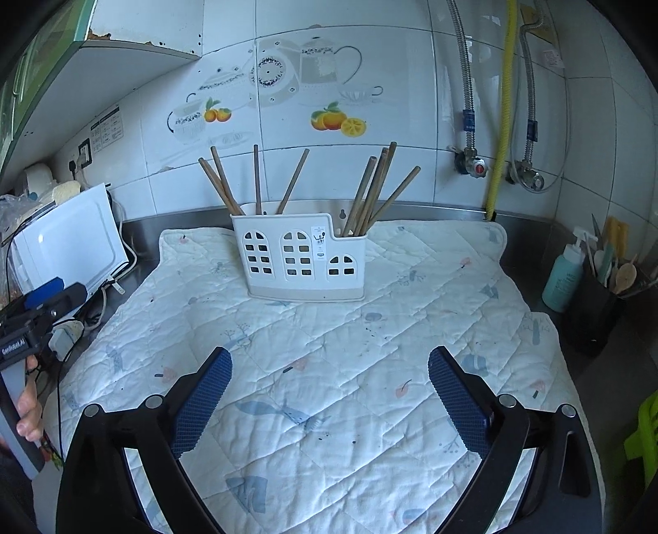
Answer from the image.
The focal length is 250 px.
Tell me the distance from the viewpoint to the yellow hose near [504, 107]. Report lengths in cm. No need to be exact. Reply in plain English.
=> Looks like 28 centimetres.
The spot at [279, 380] is less than 15 centimetres from camera, true? (yes/no)
=> no
Would you say the white holder near [304, 263] is behind the spot at [205, 219], depth-wise, from the camera's view? (yes/no)
=> no
Depth of the spot at [429, 122] minus depth of the quilt near [329, 349] (cm)? No need to be exact. Reply in plain English.
=> My estimate is 6 centimetres.
Which one is closer to the lens, the spot at [310, 97] or the spot at [122, 247], in this image? Reply in plain English.
=> It's the spot at [310, 97].
Which is further into the scene, the spot at [215, 388] or the spot at [182, 119]? Reply in plain English.
=> It would be the spot at [182, 119].
